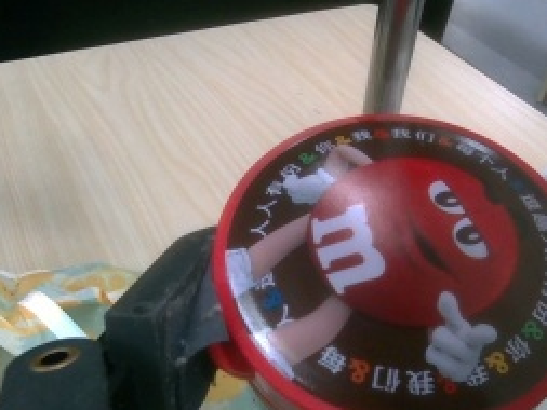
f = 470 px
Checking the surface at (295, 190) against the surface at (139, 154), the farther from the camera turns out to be the surface at (139, 154).
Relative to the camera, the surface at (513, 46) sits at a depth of 2032 mm.
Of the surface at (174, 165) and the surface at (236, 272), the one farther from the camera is the surface at (174, 165).
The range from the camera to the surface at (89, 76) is 460 mm.
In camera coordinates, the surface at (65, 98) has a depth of 433 mm.
